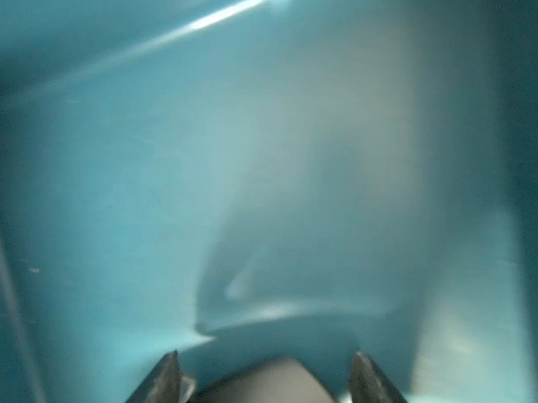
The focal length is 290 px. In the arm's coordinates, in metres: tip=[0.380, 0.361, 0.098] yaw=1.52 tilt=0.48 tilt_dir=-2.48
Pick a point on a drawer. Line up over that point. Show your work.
Drawer: at (102, 218)
Spot straight below the gripper: (293, 334)
Error right in the picture ≈ -0.071 m
Error up in the picture ≈ 0.044 m
Picture right, in the arm's axes = (cos(yaw), sin(yaw)) = (cos(1.52), sin(1.52)) = (0.051, 0.999)
Picture up, in the arm's axes = (-sin(yaw), cos(yaw)) = (-0.999, 0.051)
Move = error right * picture right + error up * picture up = -0.071 * (0.051, 0.999) + 0.044 * (-0.999, 0.051) = (-0.048, -0.069) m
Goal = tip + move = (0.380, 0.361) + (-0.048, -0.069) = (0.332, 0.292) m
Length of the move = sqrt((-0.048)^2 + (-0.069)^2) = 0.084 m
Lined up before the move (within 0.02 m)? 0.084 >= 0.02, so no
